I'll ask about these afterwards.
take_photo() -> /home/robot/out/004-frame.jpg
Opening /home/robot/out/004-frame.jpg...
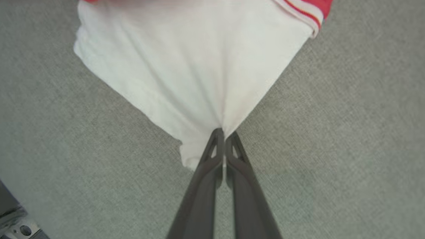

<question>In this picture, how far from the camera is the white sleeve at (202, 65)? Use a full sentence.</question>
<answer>The z-distance from the camera to the white sleeve at (202, 65) is 12.3 cm.</answer>
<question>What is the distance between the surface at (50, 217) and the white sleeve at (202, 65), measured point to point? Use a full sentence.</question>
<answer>The white sleeve at (202, 65) lies at a distance from the surface at (50, 217) of about 17.3 cm.</answer>
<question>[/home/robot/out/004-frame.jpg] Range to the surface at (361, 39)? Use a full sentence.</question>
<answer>Relative to the camera, the surface at (361, 39) sits at a depth of 12.0 cm.</answer>
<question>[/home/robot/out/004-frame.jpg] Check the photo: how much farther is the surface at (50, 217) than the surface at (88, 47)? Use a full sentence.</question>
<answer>The offset in depth of the surface at (50, 217) relative to the surface at (88, 47) is 2.1 cm.</answer>
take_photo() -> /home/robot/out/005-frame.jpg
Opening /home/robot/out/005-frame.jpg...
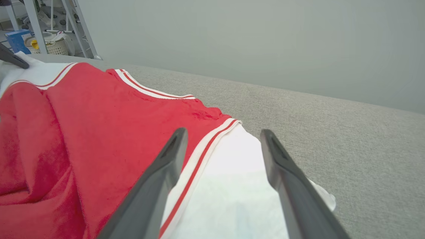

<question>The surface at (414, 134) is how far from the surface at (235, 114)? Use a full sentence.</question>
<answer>The distance separating the surface at (235, 114) and the surface at (414, 134) is roughly 23.7 cm.</answer>
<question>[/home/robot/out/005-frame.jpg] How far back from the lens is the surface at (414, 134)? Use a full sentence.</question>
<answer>The range from the camera to the surface at (414, 134) is 22.6 cm.</answer>
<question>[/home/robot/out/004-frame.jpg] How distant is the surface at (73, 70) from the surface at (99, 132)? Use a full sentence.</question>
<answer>The surface at (99, 132) and the surface at (73, 70) are 4.8 cm apart.</answer>
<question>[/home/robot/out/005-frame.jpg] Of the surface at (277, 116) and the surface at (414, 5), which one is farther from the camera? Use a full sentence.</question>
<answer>From the camera's viewpoint, the farther of the surface at (414, 5) and the surface at (277, 116) is the surface at (414, 5).</answer>
